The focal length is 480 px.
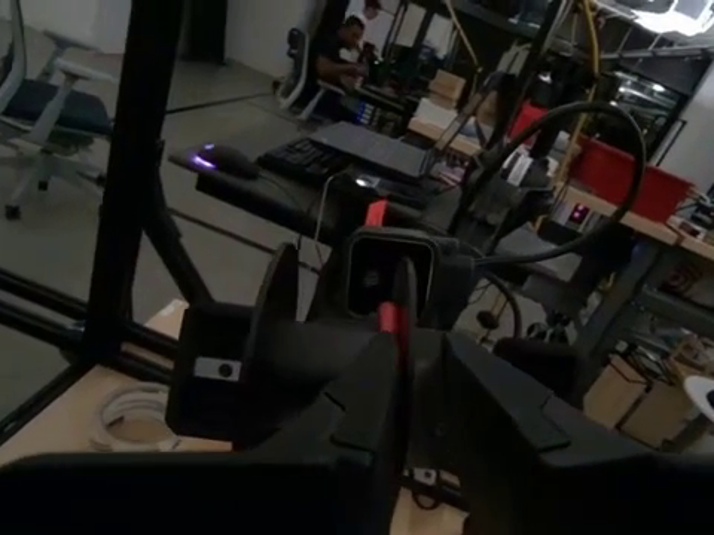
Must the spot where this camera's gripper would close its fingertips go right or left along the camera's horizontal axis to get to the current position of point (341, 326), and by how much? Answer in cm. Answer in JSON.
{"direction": "left", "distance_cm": 2.1}

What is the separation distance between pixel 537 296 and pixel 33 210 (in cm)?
255.7

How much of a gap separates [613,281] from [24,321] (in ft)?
7.930

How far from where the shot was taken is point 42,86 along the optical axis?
84.15 inches

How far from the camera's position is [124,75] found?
460 mm

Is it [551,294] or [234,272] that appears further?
[551,294]

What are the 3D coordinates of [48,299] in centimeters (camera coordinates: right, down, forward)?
(-40.6, 4.2, 64.6)

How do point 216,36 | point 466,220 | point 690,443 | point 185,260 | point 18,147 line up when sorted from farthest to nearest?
point 216,36 > point 18,147 > point 690,443 > point 185,260 > point 466,220

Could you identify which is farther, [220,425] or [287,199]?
[287,199]

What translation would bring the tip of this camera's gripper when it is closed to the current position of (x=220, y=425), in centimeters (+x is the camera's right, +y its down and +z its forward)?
(-7.6, 5.3, 11.4)

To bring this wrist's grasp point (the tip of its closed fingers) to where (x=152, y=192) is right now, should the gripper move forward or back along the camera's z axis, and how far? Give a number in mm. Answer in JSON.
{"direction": "forward", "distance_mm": 404}

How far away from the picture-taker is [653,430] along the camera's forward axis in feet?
7.316

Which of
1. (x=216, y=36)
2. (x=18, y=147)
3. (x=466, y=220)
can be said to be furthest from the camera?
(x=216, y=36)

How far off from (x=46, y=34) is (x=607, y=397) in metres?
3.093

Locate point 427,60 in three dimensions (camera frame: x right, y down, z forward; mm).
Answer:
(702, -2049, 4755)

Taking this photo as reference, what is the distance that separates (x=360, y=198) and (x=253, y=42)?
18.435ft

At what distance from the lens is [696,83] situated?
4.709m

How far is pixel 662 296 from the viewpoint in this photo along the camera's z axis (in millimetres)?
2148

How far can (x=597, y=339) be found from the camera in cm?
228.3

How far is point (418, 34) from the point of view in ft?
15.836

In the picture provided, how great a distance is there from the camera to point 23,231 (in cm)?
205.4

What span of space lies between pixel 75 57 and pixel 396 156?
1789 millimetres

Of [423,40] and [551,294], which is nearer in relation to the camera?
[551,294]

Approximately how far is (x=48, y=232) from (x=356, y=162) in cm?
172.0

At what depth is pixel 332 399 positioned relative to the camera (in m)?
0.071

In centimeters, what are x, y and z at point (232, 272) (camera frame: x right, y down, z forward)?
(-60.0, 2.6, 237.1)

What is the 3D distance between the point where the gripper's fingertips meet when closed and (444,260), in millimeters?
148
